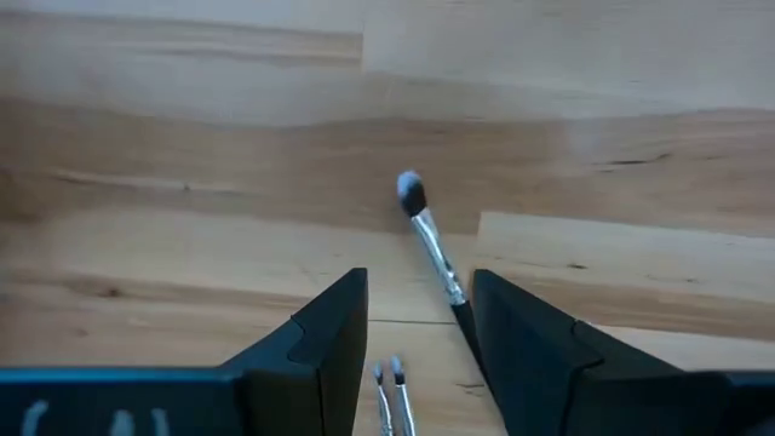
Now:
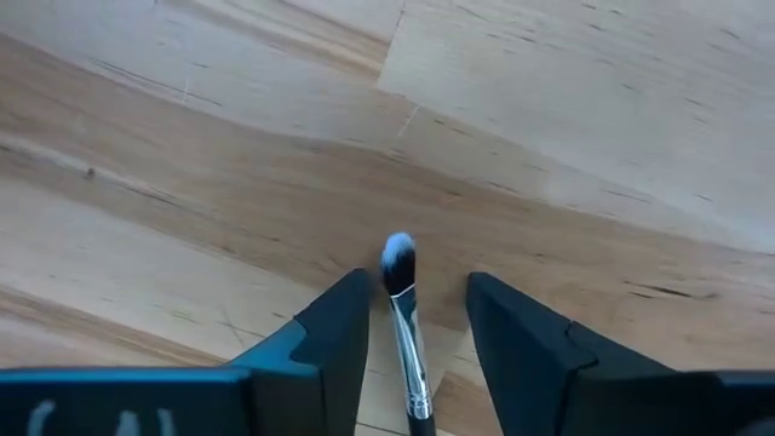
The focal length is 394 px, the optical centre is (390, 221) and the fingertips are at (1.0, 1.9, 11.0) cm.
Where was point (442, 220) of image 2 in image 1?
[437, 153]
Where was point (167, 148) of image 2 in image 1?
[229, 156]
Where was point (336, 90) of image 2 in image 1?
[331, 81]
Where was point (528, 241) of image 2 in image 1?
[507, 153]
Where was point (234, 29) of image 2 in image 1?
[236, 59]
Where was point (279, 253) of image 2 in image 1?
[328, 212]
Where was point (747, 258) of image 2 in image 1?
[684, 118]
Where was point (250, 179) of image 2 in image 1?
[290, 163]
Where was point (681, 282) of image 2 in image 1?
[634, 153]
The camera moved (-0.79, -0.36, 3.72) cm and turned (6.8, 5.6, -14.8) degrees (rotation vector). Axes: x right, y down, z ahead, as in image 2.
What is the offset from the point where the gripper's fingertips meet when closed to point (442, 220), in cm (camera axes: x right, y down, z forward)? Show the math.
In image 1: (437, 153)
Lens distortion: small
With the camera's turn undone = (437, 153) rotated by (-6.8, -5.6, 14.8) degrees = (408, 209)
Parallax in x = 408 - 442 = -34 px
Pixels from centre = 408 - 390 = 18 px
Depth = (focal length · move right - pixels from centre · move ahead) / parallax = (394 · (-0.79) - 18 · 3.72) / (-34) = (-311.26 - 66.96) / (-34) = -378.22 / (-34) = 11.1 cm
Right of the camera = (x - centre x) · depth / focal length = (442 - 390) · 11.1 / 394 = 1.5 cm
Down from the camera = (y - centre y) · depth / focal length = (220 - 221) · 11.1 / 394 = 0.0 cm
Offset = (right, down, depth) - fingertips = (1.5, 0.0, 11.1) - (1.0, 1.9, 11.0) = (0.5, -1.9, 0.1) cm
Between the fingers? maybe
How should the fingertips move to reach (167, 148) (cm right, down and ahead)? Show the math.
In image 1: (229, 156)
Lens distortion: small
With the camera's turn undone = (229, 156) rotated by (-6.8, -5.6, 14.8) degrees = (203, 156)
Parallax in x = 203 - 167 = 36 px
Pixels from centre = 203 - 390 = -187 px
Depth = (focal length · move right - pixels from centre · move ahead) / parallax = (394 · (-0.79) - (-187) · 3.72) / 36 = (-311.26 - (-695.64)) / 36 = 384.38 / 36 = 10.7 cm
Right of the camera = (x - centre x) · depth / focal length = (167 - 390) · 10.7 / 394 = -6.1 cm
Down from the camera = (y - centre y) · depth / focal length = (148 - 221) · 10.7 / 394 = -2.0 cm
Offset = (right, down, depth) - fingertips = (-6.1, -2.0, 10.7) - (1.0, 1.9, 11.0) = (-7.1, -3.9, -0.3) cm
Between the fingers? no
